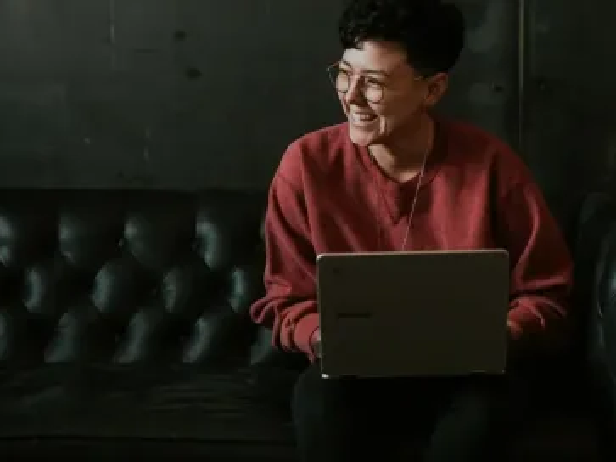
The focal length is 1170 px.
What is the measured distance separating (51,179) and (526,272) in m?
1.33

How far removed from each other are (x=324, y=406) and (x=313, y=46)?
1208 mm

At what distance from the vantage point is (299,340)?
1.98 metres

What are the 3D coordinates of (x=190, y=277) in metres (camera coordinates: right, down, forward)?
(-0.24, 0.10, 2.46)

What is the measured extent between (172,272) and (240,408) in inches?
19.4

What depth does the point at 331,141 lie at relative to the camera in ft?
7.04

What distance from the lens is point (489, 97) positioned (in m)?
2.78

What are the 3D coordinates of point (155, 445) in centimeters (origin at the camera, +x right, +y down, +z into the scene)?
(-25, 36, 195)

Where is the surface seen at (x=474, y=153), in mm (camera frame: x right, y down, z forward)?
(301, -140, 2106)

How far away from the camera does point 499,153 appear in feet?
6.92

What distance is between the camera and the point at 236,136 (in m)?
2.84

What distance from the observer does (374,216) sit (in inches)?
82.8

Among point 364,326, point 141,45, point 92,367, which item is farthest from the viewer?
point 141,45

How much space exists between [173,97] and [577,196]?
1.00 m

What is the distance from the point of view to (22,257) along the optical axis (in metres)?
2.49

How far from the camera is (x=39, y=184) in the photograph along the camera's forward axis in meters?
2.89

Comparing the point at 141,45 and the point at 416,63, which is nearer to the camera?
the point at 416,63

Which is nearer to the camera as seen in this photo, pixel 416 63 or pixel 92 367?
pixel 416 63

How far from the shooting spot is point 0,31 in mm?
2846

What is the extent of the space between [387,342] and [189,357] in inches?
31.5

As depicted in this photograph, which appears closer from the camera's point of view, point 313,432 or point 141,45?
point 313,432

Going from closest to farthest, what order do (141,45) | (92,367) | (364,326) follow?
(364,326) → (92,367) → (141,45)

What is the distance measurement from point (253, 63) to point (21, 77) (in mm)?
562
